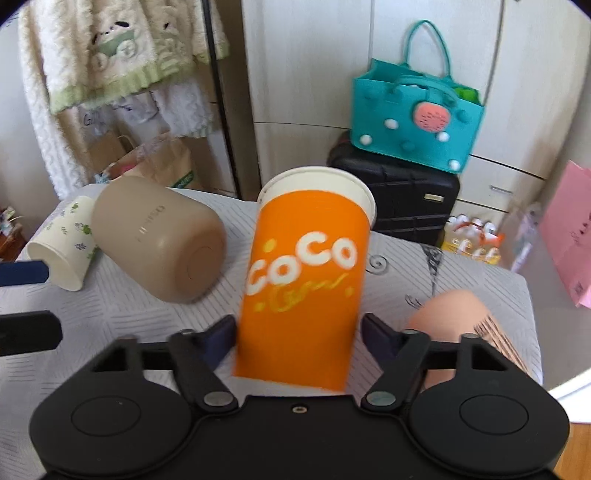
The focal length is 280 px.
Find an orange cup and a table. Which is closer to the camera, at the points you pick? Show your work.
Orange cup: at (303, 281), depth ≈ 13.0 cm
Table: at (462, 270), depth ≈ 21.4 cm
Compare the depths: 13.0 < 21.4
Answer: orange cup
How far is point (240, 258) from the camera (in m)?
0.222
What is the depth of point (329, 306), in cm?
12.9
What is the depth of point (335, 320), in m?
0.128
